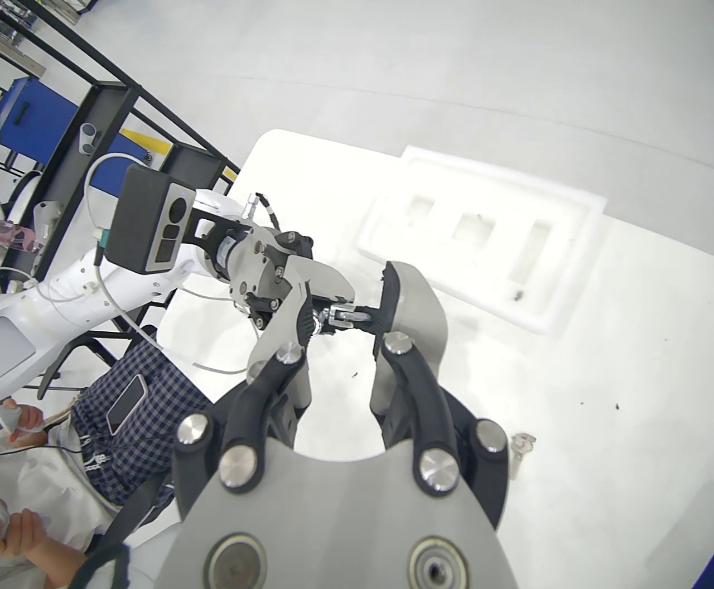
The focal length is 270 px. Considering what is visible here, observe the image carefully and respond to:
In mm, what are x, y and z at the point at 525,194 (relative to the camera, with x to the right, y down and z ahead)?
(267, -136, 382)

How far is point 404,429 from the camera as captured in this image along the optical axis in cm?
7.0

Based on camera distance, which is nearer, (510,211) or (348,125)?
(510,211)

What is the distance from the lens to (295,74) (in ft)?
5.449

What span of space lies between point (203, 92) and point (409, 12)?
162.6 cm

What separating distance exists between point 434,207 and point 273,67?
2.042 m

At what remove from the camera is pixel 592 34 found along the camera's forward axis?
1019mm

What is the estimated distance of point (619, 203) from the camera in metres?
0.864

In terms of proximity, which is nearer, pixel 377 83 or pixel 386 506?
pixel 386 506

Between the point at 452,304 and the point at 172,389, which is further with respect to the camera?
the point at 172,389

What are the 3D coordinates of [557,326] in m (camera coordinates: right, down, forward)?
(0.303, 0.060, 0.364)

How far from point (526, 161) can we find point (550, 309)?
975 mm

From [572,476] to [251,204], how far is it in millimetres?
542

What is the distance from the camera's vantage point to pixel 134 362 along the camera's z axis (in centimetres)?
70.3

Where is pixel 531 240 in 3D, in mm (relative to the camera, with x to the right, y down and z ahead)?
(267, -65, 371)

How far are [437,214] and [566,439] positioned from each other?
37.2cm

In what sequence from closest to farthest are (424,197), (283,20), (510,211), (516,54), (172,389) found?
(510,211)
(424,197)
(172,389)
(516,54)
(283,20)

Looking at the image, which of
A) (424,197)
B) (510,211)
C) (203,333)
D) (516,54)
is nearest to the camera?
(510,211)

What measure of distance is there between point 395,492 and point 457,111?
1.505m

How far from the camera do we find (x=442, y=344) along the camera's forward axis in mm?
97

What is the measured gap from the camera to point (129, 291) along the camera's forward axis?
0.989ft

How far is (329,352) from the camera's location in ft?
1.545

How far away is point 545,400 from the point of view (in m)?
0.353
